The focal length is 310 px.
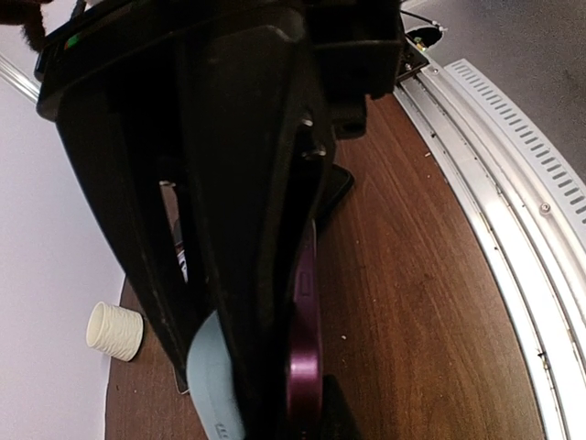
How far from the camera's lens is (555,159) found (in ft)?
0.778

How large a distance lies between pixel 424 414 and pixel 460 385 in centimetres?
3.9

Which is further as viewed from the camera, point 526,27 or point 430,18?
point 430,18

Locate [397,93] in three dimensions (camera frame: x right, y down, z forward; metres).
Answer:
(0.146, -0.205, 0.421)

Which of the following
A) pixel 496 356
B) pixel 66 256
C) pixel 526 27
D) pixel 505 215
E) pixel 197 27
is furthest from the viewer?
pixel 66 256

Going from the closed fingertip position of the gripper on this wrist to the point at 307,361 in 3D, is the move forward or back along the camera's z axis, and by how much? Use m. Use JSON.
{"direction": "back", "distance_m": 0.029}

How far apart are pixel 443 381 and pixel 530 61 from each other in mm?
416

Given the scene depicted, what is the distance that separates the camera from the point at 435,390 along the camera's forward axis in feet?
0.717

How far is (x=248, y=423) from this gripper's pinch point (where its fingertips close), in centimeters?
3.2

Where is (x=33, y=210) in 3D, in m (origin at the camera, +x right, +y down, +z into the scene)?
(-0.629, -0.046, 0.534)

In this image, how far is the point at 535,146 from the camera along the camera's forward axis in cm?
25.7

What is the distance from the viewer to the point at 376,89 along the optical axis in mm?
82

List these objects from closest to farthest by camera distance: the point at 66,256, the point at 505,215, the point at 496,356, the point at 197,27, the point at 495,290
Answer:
the point at 197,27 → the point at 496,356 → the point at 495,290 → the point at 505,215 → the point at 66,256

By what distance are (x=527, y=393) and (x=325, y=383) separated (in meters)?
0.215

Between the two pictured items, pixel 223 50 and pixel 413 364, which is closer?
pixel 223 50

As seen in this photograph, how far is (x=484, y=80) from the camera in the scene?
0.335m

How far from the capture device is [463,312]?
238mm

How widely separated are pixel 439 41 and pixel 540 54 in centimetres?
18.1

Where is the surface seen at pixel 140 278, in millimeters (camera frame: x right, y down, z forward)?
(-35, 11, 61)

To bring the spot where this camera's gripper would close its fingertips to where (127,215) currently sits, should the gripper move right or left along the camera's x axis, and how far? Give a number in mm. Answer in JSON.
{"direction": "left", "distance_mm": 37}

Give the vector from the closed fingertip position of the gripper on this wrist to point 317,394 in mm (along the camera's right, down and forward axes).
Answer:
(2, -16, -30)

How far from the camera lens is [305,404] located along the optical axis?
0.063 m

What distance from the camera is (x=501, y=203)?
10.21 inches

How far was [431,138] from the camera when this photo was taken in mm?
347

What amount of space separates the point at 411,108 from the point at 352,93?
0.359 m

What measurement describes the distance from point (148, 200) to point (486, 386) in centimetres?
26.2

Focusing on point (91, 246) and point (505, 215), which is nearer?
point (505, 215)
